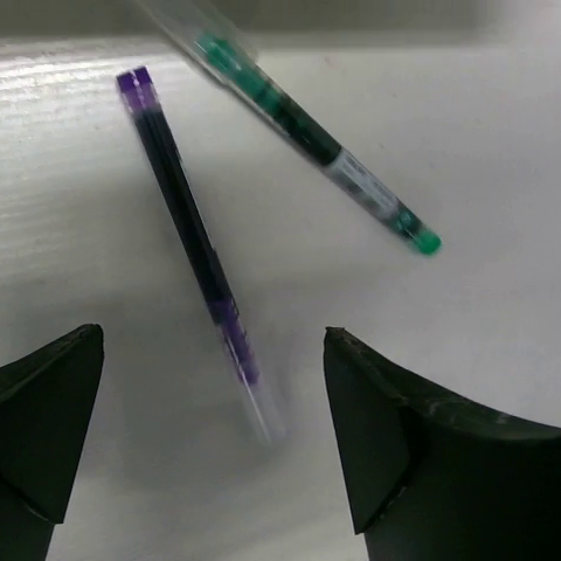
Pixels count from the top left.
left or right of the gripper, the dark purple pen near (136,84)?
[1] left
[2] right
[1]
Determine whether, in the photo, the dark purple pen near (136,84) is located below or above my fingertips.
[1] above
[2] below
[1]
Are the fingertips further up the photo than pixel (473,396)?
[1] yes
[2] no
[1]
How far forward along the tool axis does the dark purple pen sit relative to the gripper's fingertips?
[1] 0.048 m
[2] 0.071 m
[1]
